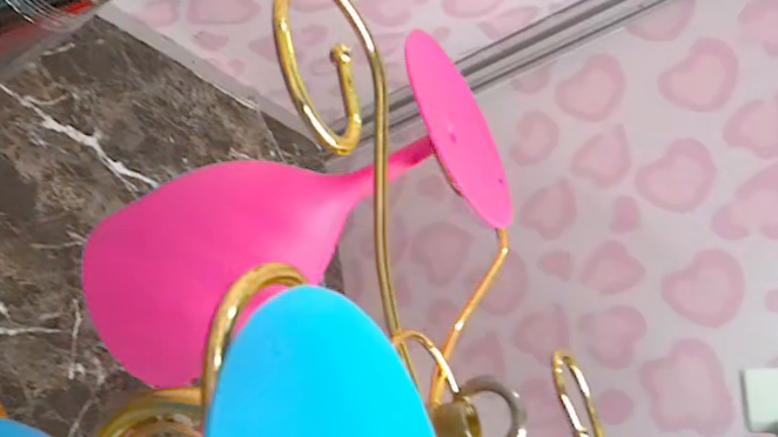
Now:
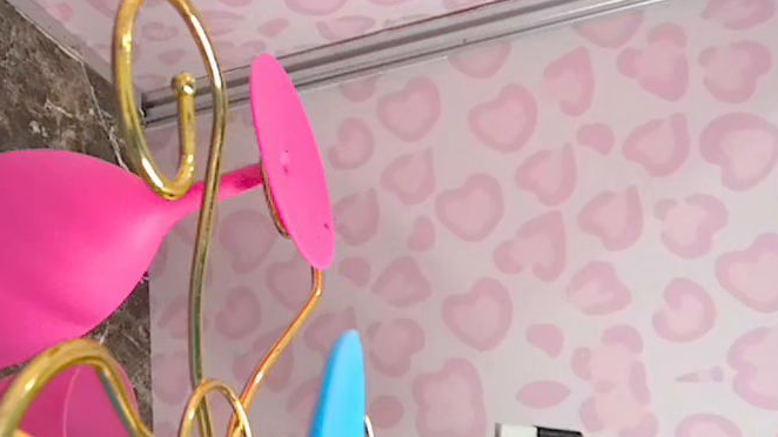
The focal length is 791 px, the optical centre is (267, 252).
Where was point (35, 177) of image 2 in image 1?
[220, 188]
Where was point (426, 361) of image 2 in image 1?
[651, 346]
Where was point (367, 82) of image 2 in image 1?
[540, 72]
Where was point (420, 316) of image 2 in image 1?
[636, 300]
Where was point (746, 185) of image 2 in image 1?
out of view
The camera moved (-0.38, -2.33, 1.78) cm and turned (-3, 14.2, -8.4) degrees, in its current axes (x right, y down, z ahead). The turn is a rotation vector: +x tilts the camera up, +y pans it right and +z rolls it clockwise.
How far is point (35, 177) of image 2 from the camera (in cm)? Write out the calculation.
Same point in image 1: (220, 188)
Lens distortion: small
With the camera's turn undone = (220, 188) rotated by (3, -14.2, 8.4) degrees = (30, 121)
Shift in y = 121 - 177 = -56 px
Pixels from centre = 121 - 252 = -131 px
Depth = (focal length * move down - pixels from centre * move ahead) / shift = (791 * (-2.33) - (-131) * 1.78) / (-56) = (-1843.03 - (-233.18)) / (-56) = -1609.85 / (-56) = 28.7 cm
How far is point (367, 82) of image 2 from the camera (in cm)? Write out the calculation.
Same point in image 1: (540, 72)
Lens distortion: small, but non-square pixels can throw off triangulation
Estimated depth ≈ 92.4 cm
